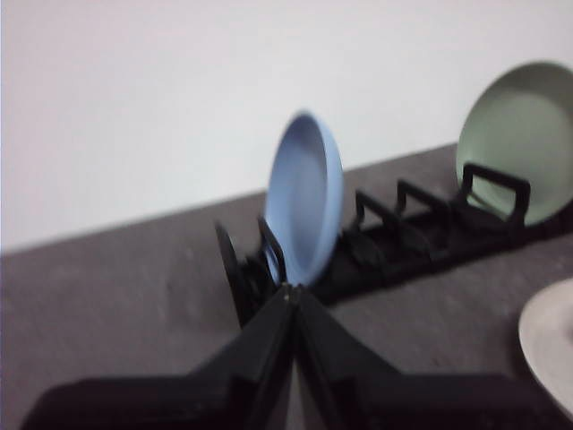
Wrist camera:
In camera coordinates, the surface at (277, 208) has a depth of 51 cm.
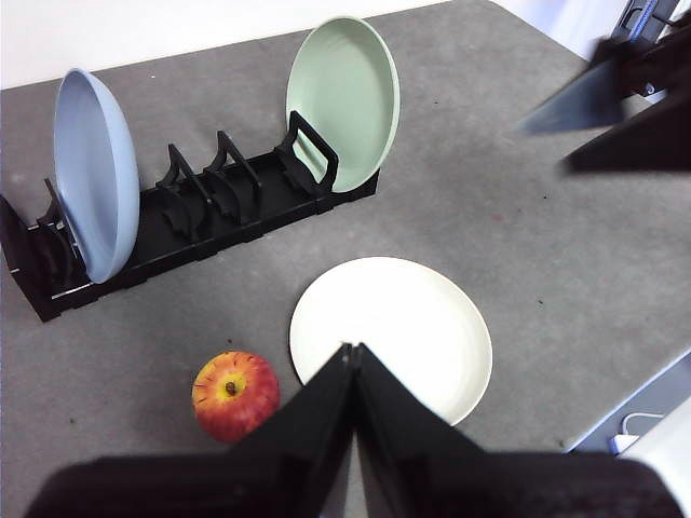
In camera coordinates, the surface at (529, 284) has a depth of 58 cm.
